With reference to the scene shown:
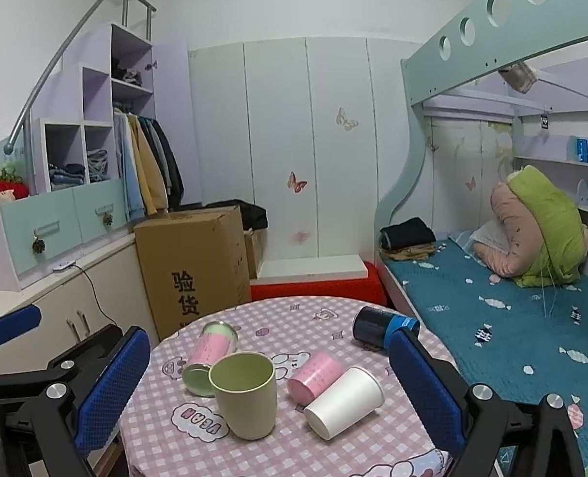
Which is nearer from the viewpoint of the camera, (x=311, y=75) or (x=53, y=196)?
(x=53, y=196)

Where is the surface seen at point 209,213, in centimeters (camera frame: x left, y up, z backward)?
(38.3, 11.4, -132.7)

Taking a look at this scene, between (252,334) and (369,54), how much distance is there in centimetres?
182.9

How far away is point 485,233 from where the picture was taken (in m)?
1.500

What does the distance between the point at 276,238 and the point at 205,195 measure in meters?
0.549

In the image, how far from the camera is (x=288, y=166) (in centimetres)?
183.6

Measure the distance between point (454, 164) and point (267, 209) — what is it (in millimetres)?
1307

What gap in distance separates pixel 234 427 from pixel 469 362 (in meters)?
0.792

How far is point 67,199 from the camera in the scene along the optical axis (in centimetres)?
91.3

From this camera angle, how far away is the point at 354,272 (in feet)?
5.464

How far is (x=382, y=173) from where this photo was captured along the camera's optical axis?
1.831 metres

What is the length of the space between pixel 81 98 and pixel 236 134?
3.265 feet

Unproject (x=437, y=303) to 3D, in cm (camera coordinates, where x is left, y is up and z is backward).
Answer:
(-62.0, -27.1, -116.1)

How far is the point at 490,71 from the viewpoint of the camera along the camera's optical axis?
2.567ft

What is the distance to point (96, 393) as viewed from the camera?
0.062m

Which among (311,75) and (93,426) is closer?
(93,426)

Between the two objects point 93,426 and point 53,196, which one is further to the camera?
point 53,196

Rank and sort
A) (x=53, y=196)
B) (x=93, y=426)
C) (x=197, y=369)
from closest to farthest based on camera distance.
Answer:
(x=93, y=426) < (x=197, y=369) < (x=53, y=196)

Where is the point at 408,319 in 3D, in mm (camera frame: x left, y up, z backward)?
(-195, -134, -466)

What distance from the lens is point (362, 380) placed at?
1.119 ft

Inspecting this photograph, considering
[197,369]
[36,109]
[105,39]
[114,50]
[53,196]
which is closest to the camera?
[197,369]

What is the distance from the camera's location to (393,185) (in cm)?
184.4

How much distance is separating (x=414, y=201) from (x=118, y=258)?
1.743 meters
